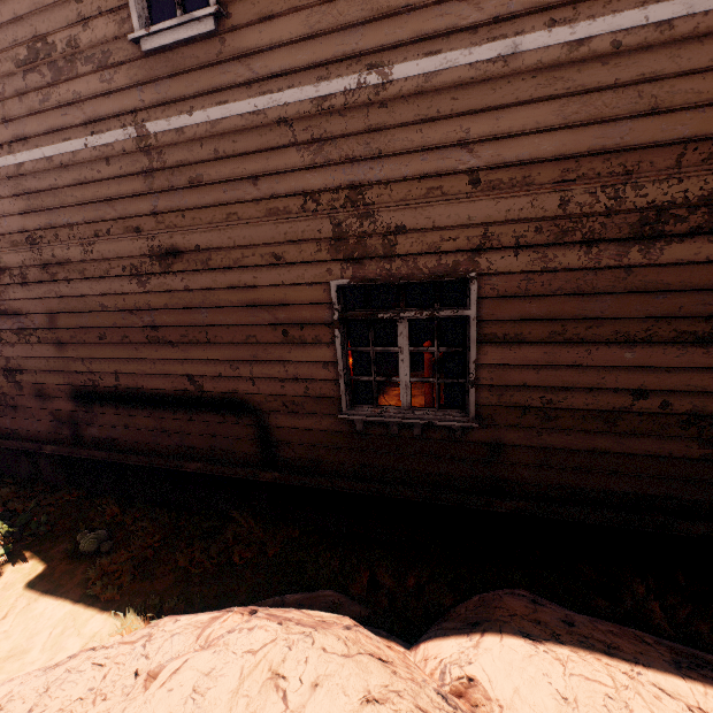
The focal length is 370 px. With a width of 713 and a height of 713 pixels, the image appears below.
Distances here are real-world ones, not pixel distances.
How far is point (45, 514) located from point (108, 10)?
6410 millimetres

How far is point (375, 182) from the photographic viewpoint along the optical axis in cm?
337

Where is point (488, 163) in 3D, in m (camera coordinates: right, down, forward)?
(1.09, -1.60, 3.08)

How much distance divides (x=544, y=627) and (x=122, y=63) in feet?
20.8

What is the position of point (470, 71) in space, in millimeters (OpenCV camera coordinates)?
(904, -2249, 2932)

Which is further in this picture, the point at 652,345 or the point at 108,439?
the point at 108,439

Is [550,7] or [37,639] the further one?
[37,639]

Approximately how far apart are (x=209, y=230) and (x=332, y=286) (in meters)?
1.52

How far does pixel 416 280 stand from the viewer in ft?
11.4

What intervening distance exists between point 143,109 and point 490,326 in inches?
164

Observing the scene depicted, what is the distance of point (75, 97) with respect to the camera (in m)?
4.00

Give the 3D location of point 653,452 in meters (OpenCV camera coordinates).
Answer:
(2.70, 0.87, 3.35)

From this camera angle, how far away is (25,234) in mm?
4812

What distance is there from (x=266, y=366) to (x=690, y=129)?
13.8 feet

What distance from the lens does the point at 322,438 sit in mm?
4380

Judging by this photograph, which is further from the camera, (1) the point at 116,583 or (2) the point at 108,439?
(2) the point at 108,439

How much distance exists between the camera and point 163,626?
2.91 meters

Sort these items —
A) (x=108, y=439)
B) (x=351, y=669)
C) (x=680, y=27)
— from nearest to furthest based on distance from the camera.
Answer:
(x=351, y=669) → (x=680, y=27) → (x=108, y=439)

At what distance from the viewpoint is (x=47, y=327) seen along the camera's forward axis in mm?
5180

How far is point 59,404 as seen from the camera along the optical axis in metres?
5.62

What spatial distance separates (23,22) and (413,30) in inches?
167

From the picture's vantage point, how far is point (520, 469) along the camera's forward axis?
12.4ft

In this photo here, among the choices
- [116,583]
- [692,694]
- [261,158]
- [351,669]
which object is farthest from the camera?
[116,583]
